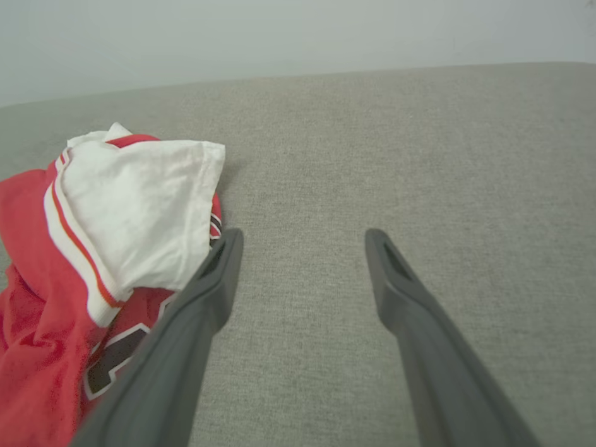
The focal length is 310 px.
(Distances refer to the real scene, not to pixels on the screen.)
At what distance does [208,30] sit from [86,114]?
0.248 meters

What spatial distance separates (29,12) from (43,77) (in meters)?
0.133

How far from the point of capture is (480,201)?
22.2 centimetres

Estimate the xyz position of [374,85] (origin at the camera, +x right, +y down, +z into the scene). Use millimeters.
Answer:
(88, -159, 350)

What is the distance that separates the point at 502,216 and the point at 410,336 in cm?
18.4

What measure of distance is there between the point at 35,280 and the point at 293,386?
16.8 cm

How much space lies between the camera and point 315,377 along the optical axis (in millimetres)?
170

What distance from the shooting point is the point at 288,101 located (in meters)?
0.343

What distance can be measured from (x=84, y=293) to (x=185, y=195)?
0.290 feet

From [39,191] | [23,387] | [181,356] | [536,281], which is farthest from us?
[39,191]

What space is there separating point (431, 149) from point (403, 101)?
0.082m

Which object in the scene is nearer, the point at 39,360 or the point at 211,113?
the point at 39,360

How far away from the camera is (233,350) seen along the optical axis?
0.184 meters

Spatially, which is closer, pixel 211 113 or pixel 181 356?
pixel 181 356

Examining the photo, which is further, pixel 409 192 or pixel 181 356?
pixel 409 192

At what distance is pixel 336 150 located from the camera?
27.4 centimetres

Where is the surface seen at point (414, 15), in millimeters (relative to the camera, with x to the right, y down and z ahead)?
(178, -320, 459)

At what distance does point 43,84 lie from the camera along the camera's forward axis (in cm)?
62.4

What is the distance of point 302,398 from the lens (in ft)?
0.543

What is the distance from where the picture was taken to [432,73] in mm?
360

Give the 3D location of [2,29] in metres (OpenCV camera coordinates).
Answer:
(-0.555, -0.365, 0.542)

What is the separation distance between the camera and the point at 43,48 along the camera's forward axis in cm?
56.3

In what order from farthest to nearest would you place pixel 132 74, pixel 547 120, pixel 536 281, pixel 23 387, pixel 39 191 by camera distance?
pixel 132 74, pixel 547 120, pixel 39 191, pixel 536 281, pixel 23 387
